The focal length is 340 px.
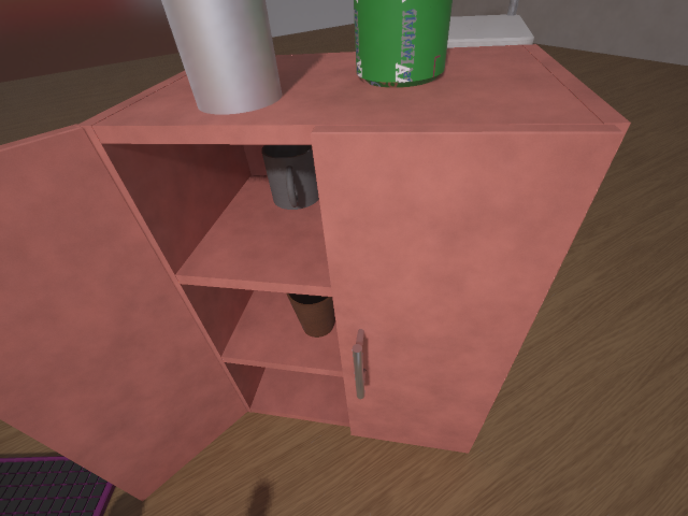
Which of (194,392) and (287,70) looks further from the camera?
(194,392)

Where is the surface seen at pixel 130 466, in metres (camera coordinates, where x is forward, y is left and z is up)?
(0.500, 0.315, -0.308)

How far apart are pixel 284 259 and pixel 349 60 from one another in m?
0.251

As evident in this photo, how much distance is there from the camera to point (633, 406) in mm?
613

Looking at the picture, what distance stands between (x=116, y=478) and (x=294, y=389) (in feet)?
0.974

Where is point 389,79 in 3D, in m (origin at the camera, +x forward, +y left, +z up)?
(0.302, -0.041, 0.160)

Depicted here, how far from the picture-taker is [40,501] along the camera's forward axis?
0.551 metres

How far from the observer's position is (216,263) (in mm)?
417

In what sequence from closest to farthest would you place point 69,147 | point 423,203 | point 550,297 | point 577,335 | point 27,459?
point 423,203
point 69,147
point 27,459
point 577,335
point 550,297

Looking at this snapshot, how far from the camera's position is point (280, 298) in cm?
60.8

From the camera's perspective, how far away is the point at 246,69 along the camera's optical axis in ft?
0.884

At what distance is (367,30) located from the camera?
28.8 cm

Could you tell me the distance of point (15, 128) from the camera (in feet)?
6.785

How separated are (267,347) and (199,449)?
24.9 centimetres

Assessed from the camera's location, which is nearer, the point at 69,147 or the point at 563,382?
the point at 69,147

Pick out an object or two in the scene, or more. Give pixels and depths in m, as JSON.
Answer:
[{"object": "mug", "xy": [290, 167], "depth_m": 0.445}]

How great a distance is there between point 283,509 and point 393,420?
22.3cm

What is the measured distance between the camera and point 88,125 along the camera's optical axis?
289 millimetres
